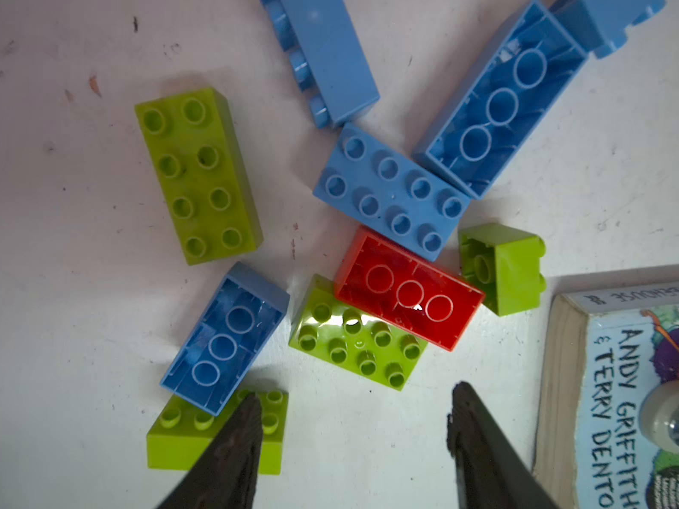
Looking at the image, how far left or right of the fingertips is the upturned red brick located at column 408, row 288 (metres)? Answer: right: 0.037
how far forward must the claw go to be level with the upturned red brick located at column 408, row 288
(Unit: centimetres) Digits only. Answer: 5.1
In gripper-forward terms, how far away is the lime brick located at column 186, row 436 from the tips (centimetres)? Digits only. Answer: 2.4
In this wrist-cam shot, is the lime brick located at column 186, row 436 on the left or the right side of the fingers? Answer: left
